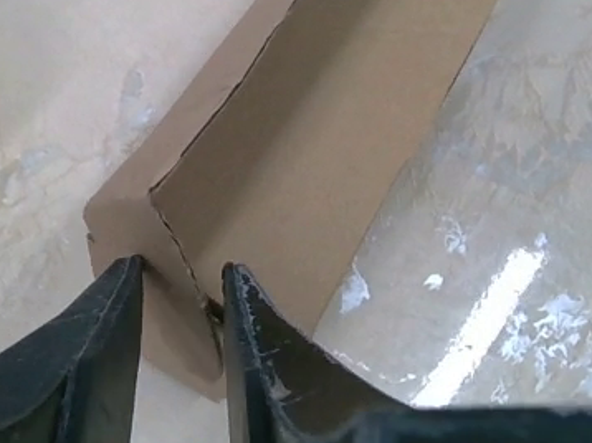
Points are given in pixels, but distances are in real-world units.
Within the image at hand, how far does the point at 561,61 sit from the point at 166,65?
25.9 centimetres

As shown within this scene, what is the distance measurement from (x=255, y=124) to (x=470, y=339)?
0.836 feet

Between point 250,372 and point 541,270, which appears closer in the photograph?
point 250,372

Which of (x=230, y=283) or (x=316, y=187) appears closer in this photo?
(x=230, y=283)

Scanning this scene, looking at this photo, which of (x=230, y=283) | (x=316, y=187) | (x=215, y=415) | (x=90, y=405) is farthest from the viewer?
(x=215, y=415)

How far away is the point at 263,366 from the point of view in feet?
0.288

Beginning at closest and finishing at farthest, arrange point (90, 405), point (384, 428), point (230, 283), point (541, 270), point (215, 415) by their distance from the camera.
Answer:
point (384, 428) → point (90, 405) → point (230, 283) → point (215, 415) → point (541, 270)

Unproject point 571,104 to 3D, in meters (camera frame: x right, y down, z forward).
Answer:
(0.175, -0.075, 0.429)

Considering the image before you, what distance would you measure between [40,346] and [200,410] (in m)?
0.285

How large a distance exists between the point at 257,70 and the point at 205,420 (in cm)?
24.4

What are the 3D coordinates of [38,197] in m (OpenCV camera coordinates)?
(-0.158, -0.014, 0.381)

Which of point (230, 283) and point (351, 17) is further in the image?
point (351, 17)

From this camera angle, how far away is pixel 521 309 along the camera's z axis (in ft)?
1.291

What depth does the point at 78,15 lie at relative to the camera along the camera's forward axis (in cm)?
41.3

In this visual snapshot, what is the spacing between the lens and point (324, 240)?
19.2cm

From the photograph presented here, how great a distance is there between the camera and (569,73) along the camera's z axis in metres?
0.434

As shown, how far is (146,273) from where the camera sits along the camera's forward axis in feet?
0.554

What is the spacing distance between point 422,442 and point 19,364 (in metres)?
0.066

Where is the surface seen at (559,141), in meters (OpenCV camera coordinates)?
(0.164, -0.051, 0.422)

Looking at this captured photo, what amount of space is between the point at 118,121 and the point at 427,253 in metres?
0.206

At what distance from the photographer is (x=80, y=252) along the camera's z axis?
37.6 cm

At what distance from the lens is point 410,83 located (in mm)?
216

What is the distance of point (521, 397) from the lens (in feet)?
1.252
